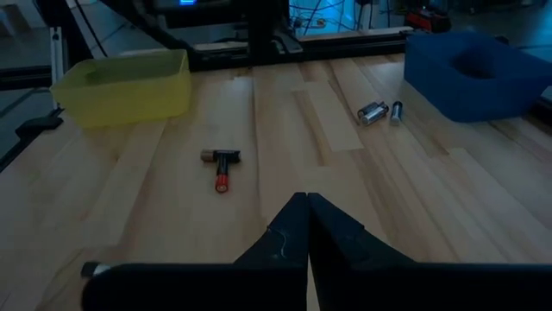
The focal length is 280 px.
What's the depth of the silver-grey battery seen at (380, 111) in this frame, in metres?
approximately 0.399m
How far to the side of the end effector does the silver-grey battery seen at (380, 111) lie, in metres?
right 0.136m
